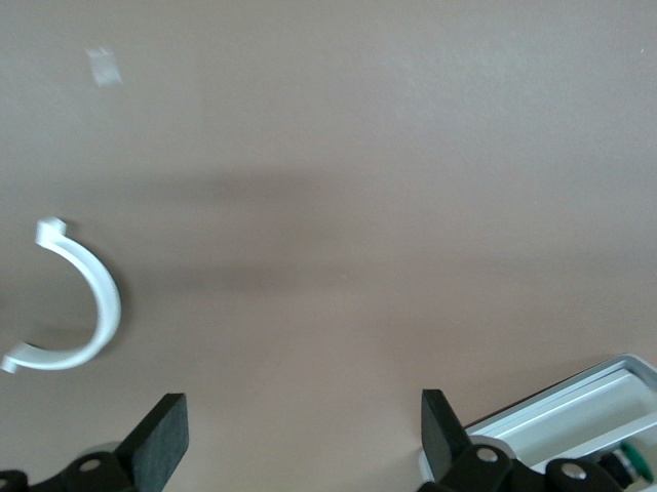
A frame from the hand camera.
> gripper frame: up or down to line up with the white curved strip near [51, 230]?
up
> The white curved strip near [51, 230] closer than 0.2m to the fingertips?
no
